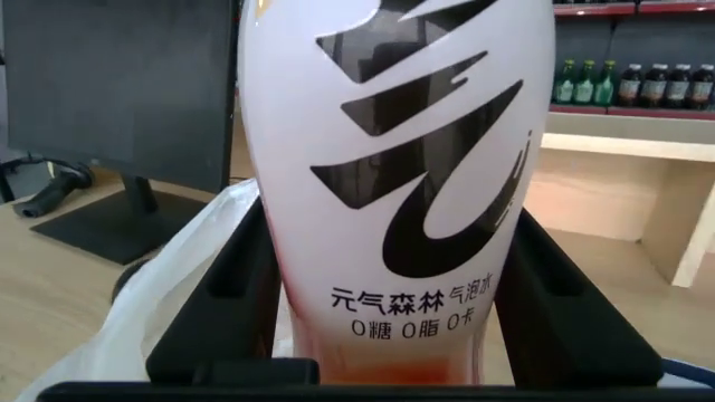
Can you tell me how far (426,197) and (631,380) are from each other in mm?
47

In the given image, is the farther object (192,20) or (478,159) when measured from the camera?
(192,20)

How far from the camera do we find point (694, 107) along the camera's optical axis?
1.547 metres

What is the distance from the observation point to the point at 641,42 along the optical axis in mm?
1692

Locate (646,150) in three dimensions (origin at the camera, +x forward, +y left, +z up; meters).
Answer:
(0.414, -0.330, 0.063)

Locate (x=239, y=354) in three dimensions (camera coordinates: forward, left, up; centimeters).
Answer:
(6.8, 2.2, -2.8)

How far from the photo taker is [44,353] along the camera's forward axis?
37.4 centimetres

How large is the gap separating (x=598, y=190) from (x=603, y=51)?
164.9 cm

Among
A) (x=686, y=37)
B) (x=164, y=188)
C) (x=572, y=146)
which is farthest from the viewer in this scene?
(x=686, y=37)

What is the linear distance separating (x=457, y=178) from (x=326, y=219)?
0.084 feet

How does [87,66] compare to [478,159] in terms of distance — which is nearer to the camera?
[478,159]

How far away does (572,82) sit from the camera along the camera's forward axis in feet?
5.688

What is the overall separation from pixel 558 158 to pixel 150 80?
1.927ft

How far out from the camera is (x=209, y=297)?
7.9 cm

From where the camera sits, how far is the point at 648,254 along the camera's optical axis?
0.517 m

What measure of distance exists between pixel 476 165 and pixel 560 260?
41mm

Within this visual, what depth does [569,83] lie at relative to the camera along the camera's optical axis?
1.706 meters

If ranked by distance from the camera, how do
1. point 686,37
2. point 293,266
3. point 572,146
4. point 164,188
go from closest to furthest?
point 293,266 → point 572,146 → point 164,188 → point 686,37

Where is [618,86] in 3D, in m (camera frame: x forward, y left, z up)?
(1.685, -1.217, 0.552)

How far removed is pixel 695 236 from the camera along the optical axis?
43.2 cm

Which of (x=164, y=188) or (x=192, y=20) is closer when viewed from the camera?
(x=192, y=20)

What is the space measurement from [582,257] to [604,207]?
94 mm

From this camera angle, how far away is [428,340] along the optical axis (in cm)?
8.4
